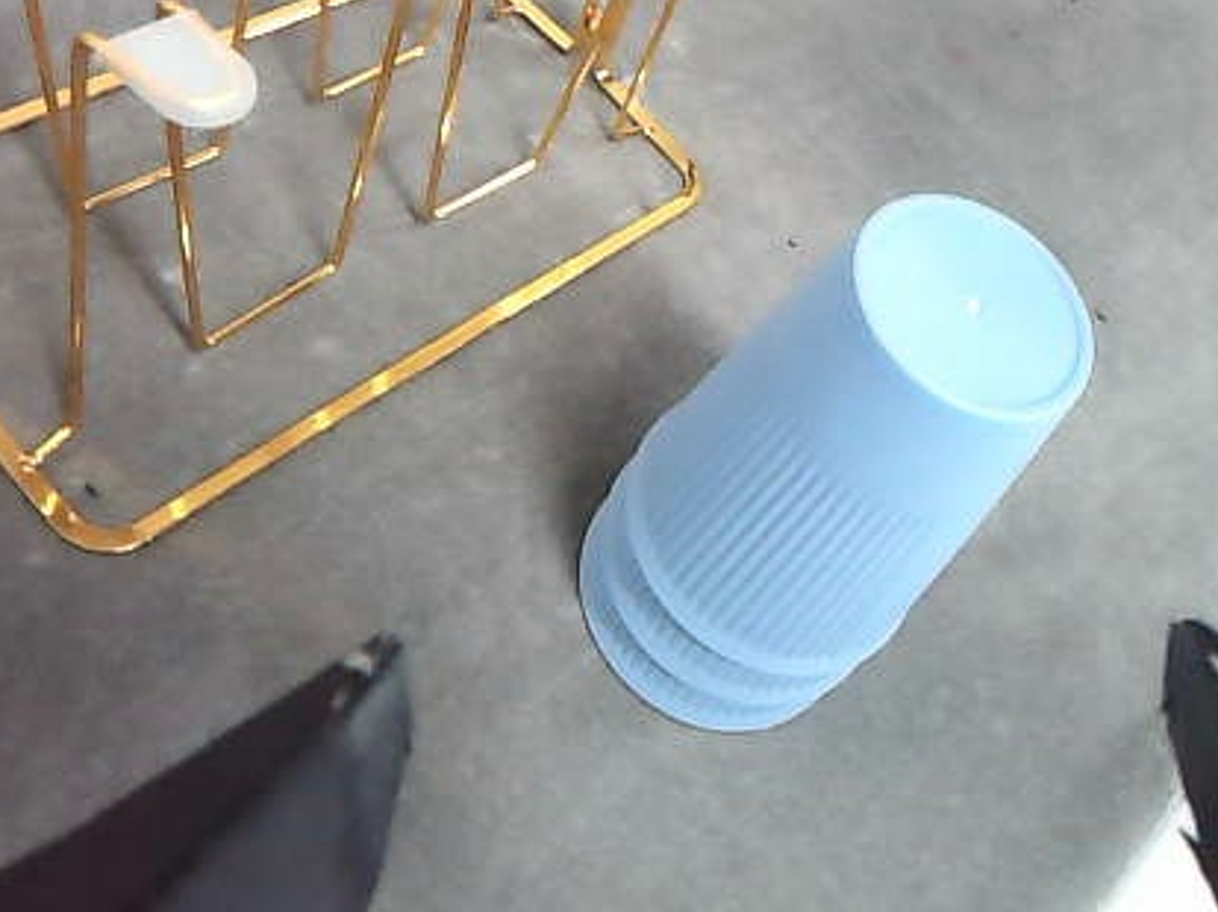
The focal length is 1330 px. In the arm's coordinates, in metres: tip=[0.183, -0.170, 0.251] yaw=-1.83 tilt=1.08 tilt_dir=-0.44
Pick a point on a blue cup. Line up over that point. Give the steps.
Blue cup: at (789, 507)
Spot straight below the gripper: below the image
Offset right in the image ≈ 0.043 m
Offset up in the image ≈ 0.103 m
Image right, in the arm's axes = (cos(yaw), sin(yaw)) = (cos(-1.83), sin(-1.83)) = (-0.256, -0.967)
Image up, in the arm's axes = (-sin(yaw), cos(yaw)) = (0.967, -0.256)
Move = offset right * image right + offset up * image up = 0.043 * (-0.256, -0.967) + 0.103 * (0.967, -0.256) = (0.089, -0.068) m
Goal = tip + move = (0.183, -0.170) + (0.089, -0.068) = (0.272, -0.238) m
Length of the move = sqrt(0.089^2 + (-0.068)^2) = 0.112 m
Lined up before the move (within 0.02 m)? 0.112 >= 0.02, so no
